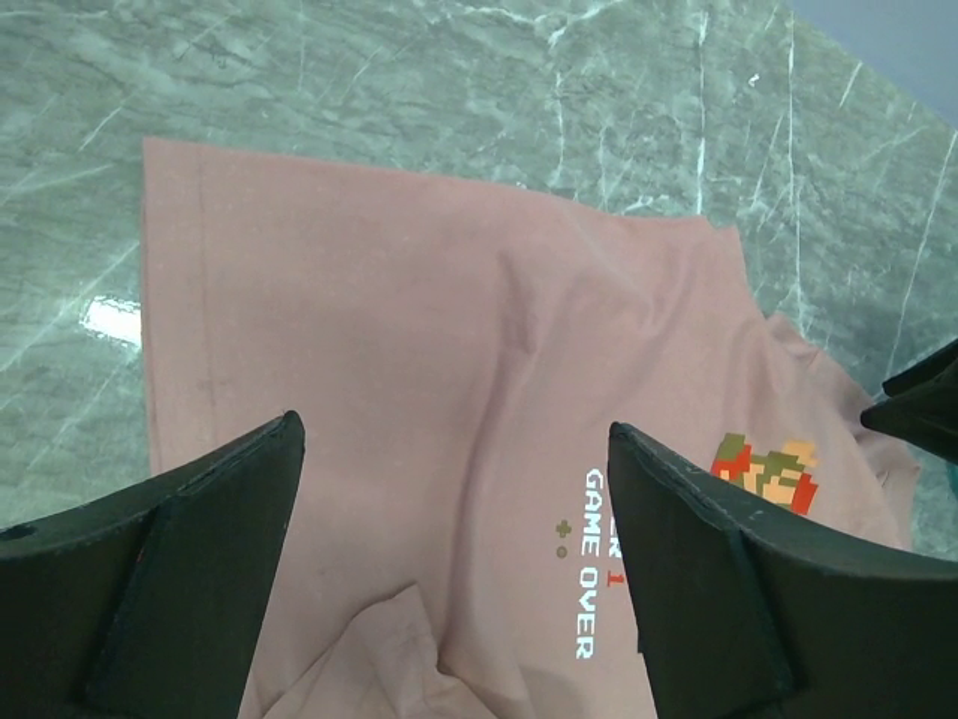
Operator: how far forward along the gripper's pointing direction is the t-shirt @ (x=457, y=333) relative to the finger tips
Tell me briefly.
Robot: About 157 millimeters.
